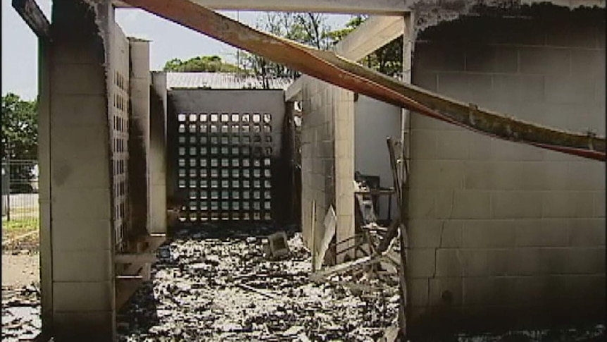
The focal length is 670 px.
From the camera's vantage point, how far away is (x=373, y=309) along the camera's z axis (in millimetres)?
5434

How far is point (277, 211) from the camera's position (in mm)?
12055

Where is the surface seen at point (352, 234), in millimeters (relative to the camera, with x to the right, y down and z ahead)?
(529, 686, 7230)

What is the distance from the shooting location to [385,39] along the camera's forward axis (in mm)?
5707

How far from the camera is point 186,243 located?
31.3ft

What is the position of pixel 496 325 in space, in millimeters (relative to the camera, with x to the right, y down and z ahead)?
(1302, 1043, 4520)

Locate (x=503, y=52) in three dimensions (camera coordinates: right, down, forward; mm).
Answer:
(1340, -791, 4469)

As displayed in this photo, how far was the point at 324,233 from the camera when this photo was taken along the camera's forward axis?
7500 mm

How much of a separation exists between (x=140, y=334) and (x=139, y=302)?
1107 millimetres

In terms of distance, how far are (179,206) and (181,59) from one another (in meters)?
21.5

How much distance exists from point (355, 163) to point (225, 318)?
786 cm

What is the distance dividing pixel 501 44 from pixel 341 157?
2.96m

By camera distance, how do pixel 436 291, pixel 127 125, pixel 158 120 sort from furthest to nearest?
1. pixel 158 120
2. pixel 127 125
3. pixel 436 291

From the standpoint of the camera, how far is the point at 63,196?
429cm

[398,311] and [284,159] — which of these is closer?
[398,311]

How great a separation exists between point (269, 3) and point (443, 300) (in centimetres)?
228

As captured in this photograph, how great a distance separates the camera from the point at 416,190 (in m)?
4.41

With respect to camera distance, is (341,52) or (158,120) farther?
(158,120)

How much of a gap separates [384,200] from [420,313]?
6915 mm

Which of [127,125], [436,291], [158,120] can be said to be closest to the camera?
[436,291]

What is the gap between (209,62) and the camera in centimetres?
3053

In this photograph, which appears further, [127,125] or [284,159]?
[284,159]

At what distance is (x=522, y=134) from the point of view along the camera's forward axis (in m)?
2.74
